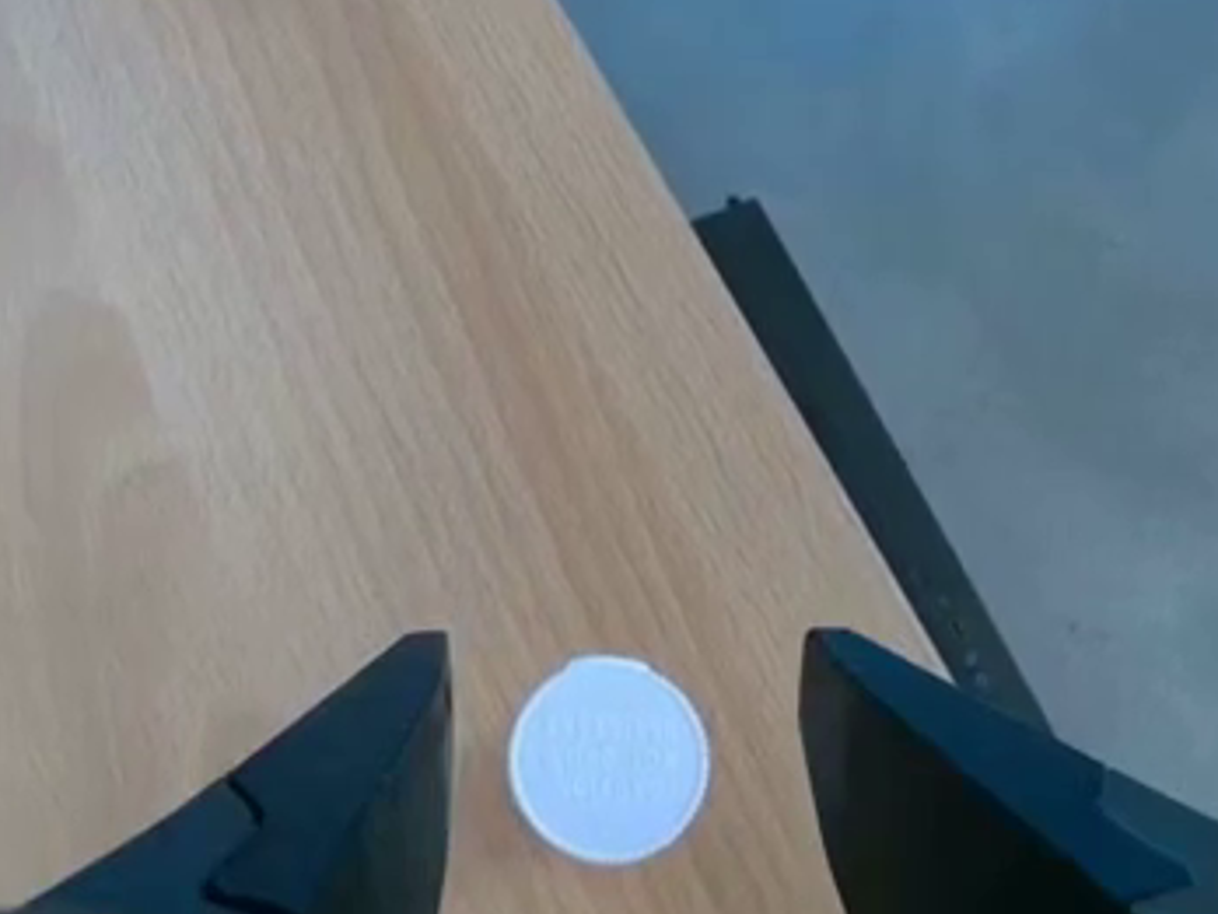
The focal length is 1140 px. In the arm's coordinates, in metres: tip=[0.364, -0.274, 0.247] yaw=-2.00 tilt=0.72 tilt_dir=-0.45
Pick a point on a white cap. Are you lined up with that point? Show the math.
White cap: at (610, 740)
Going straight down, the gripper lands at: (617, 738)
Gap right in the picture ≈ -0.001 m
Gap up in the picture ≈ 0.000 m
Picture right, in the arm's axes = (cos(yaw), sin(yaw)) = (cos(-2.00), sin(-2.00)) = (-0.416, -0.909)
Picture up, in the arm's axes = (-sin(yaw), cos(yaw)) = (0.909, -0.416)
Move = gap right × picture right + gap up × picture up = -0.001 × (-0.416, -0.909) + 0.000 × (0.909, -0.416) = (0.000, 0.001) m
Goal = tip + move = (0.364, -0.274) + (0.000, 0.001) = (0.364, -0.273) m
Distance to move = √(0.000² + 0.001²) = 0.001 m
Lined up (within 0.02 m)? 0.001 < 0.02, so yes
